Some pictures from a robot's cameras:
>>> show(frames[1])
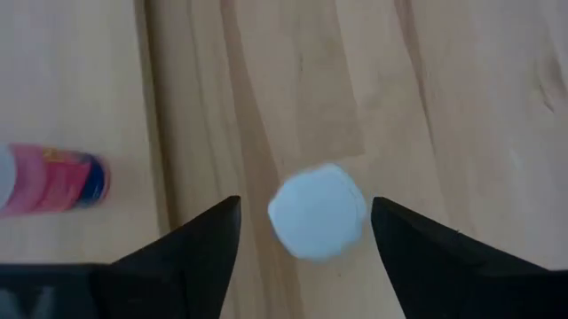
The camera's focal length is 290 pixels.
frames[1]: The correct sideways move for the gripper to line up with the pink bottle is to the left.
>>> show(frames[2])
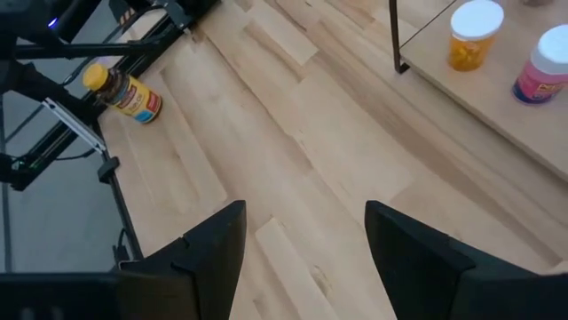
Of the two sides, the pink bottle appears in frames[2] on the right.
